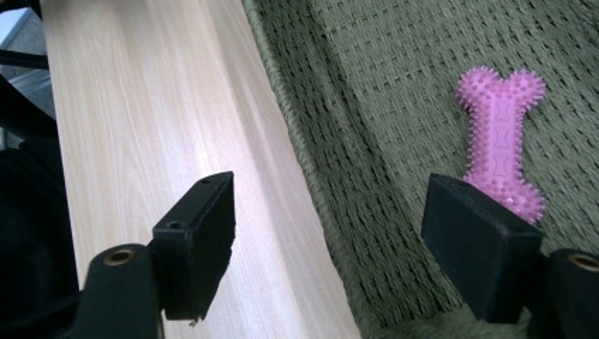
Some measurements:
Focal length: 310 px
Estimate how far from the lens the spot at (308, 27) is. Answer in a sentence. It's about 30.0 cm away.
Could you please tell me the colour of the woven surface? Dark green
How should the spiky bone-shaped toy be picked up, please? Grip it gently around its narrow middle
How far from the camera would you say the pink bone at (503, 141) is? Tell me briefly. Somewhere near 21.1 cm.
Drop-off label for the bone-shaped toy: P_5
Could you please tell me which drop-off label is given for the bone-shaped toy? The drop-off label for the bone-shaped toy is P_5.
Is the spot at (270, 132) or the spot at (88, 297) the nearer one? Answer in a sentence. That's the spot at (88, 297).
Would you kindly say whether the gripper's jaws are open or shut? Open
